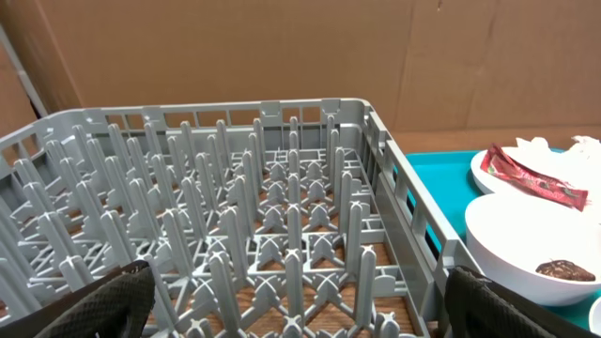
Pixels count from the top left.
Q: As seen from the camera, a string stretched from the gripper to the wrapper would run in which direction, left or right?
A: right
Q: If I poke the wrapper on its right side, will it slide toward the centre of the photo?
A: yes
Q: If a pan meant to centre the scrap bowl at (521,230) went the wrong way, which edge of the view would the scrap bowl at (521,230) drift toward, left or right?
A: right
